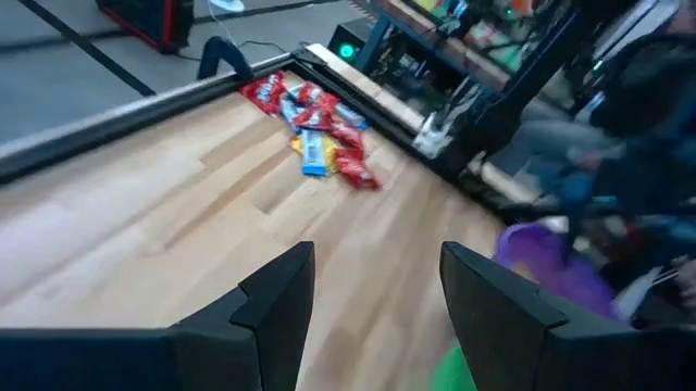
As for pixel (90, 72) and pixel (251, 77), the farther away is pixel (90, 72).
Pixel (598, 198) lies at roughly 325 mm from the camera.
Between pixel (73, 250) and pixel (297, 58), the one lying at greater depth is pixel (297, 58).
Looking at pixel (489, 147) and pixel (376, 93), the camera sits closer to pixel (489, 147).
